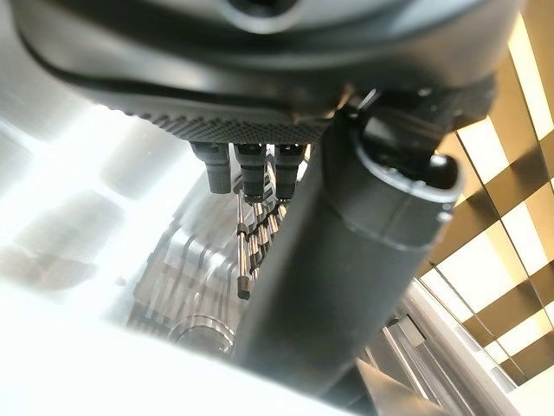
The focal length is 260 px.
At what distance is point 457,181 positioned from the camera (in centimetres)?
6.2

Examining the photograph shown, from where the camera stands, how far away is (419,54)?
4.7 cm

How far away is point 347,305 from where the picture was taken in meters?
0.069

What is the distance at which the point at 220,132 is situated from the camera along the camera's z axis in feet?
0.242

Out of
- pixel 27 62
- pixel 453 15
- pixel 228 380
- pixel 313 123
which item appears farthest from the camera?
pixel 27 62

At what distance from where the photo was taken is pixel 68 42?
4.5 cm

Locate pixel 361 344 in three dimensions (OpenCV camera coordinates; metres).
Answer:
(0.020, 0.036, 0.075)

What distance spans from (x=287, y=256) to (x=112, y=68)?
0.056 meters

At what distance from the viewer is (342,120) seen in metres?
0.058

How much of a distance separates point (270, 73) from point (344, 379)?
93 mm

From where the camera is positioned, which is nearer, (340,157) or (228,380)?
(340,157)

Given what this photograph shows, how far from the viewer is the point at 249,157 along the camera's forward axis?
5.93 inches

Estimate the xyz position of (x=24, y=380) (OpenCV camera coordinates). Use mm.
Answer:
(-144, 87, 139)

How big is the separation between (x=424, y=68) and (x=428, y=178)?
2.2 cm

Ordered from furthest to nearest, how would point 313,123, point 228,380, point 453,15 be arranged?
point 228,380
point 313,123
point 453,15

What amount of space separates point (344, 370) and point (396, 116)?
0.238 ft

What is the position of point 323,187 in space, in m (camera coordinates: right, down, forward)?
(0.008, -0.007, 0.061)

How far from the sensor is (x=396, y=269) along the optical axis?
64 millimetres

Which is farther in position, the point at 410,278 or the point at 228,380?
the point at 228,380

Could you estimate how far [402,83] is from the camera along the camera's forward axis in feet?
0.172

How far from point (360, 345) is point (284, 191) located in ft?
0.364

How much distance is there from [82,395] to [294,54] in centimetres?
18.1
